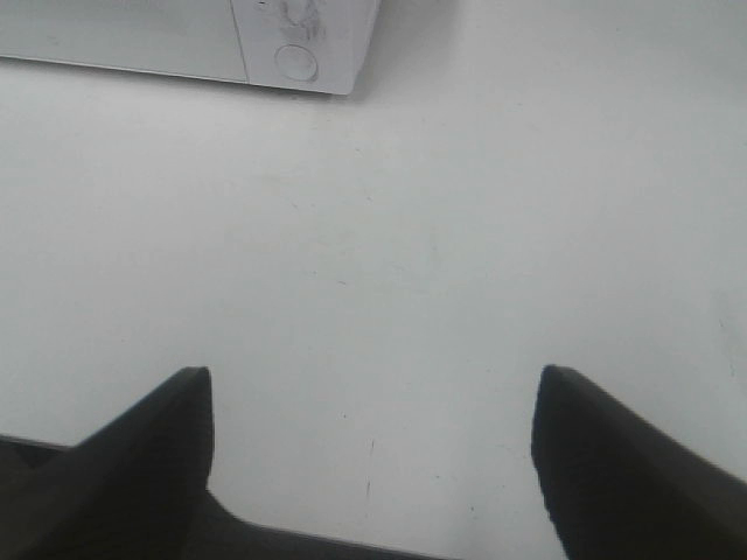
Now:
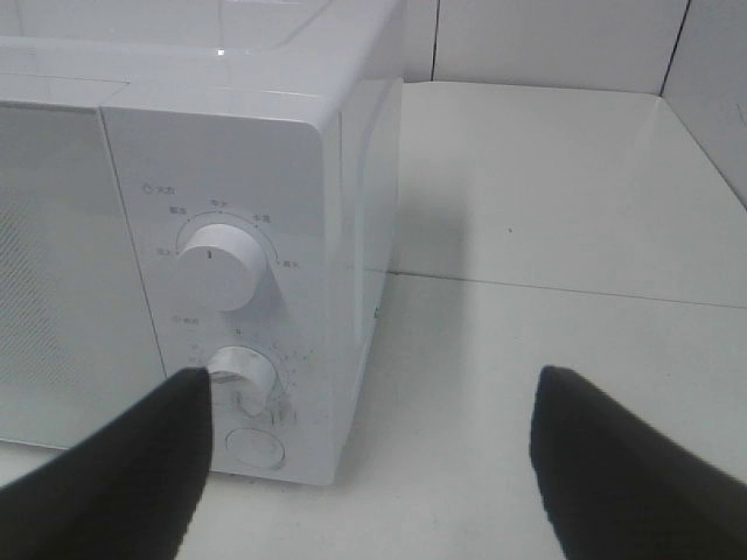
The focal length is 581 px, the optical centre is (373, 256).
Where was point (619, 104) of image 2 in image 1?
out of view
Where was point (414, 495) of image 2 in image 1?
[411, 105]
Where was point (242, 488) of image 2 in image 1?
[287, 101]
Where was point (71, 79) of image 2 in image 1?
out of view
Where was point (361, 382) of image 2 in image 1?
[372, 31]
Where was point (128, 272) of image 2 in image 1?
out of view
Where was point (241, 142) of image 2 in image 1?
out of view
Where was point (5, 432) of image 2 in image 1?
[110, 59]
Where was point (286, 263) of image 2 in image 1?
out of view
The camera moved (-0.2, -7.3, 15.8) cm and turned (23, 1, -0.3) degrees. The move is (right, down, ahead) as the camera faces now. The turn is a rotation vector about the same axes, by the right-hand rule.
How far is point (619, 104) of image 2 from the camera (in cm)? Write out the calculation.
Same point in image 1: out of view, so can't triangulate
Depth by eye ≈ 97.1 cm
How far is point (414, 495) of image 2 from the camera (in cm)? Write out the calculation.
Same point in image 1: (411, 105)
Lens distortion: small
Without the rotation = (411, 105) rotated by (-23, -1, 0.3) degrees = (400, 342)
Parallax in y = 342 - 495 = -153 px
Pixels from centre = 342 - 256 = 86 px
Depth = (focal length × move down - pixels from centre × move ahead) / parallax = (581 × (-7.3) - 86 × 15.8) / (-153) = (-4241.3 - 1358.8) / (-153) = -5600.1 / (-153) = 36.6 cm
